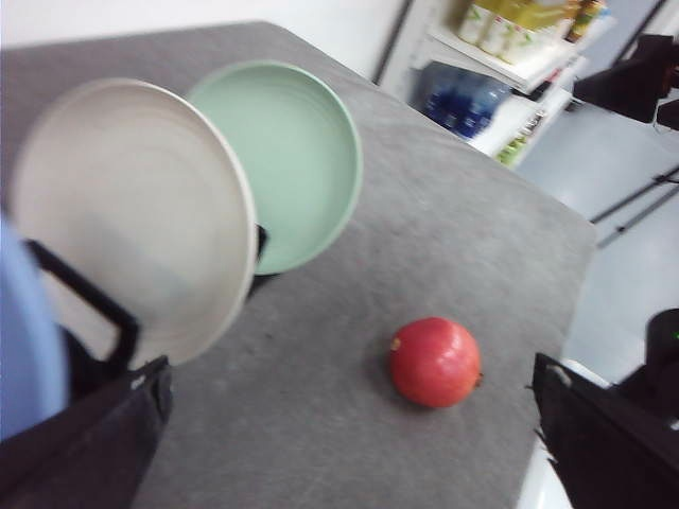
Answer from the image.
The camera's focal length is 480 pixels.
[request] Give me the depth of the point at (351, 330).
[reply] 48.6 centimeters
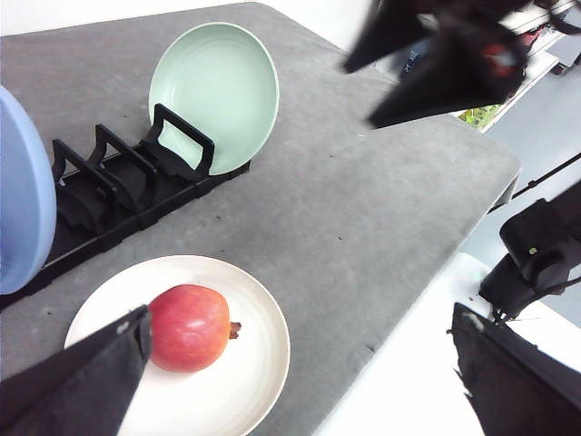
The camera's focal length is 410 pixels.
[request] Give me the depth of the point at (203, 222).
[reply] 53.3 centimeters
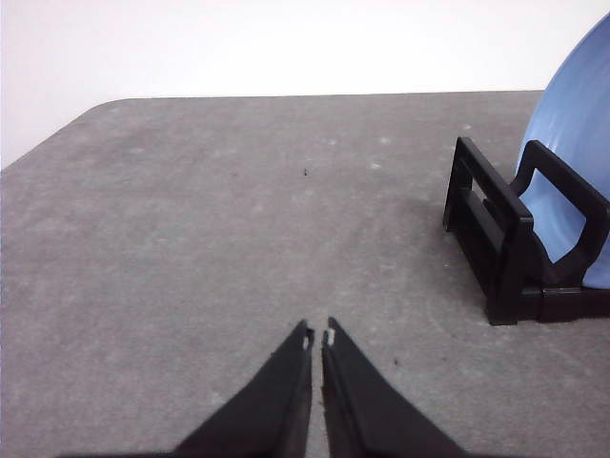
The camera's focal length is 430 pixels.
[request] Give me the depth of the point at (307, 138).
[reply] 55.1 centimeters
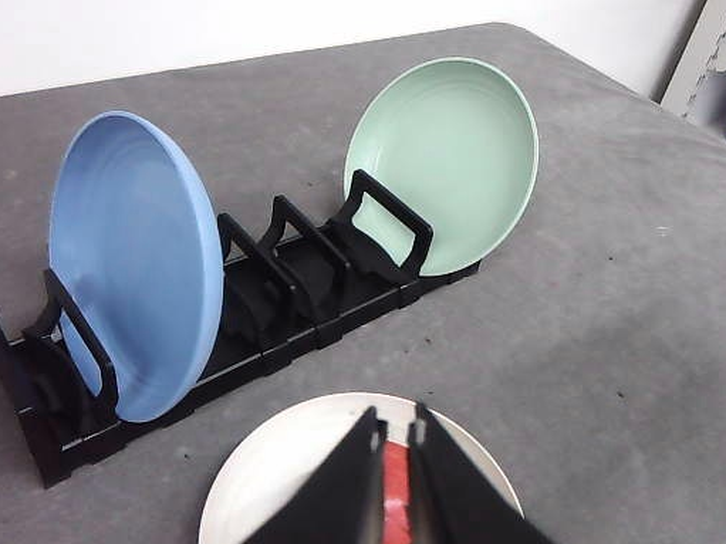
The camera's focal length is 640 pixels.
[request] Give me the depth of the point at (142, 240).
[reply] 45.3 centimeters
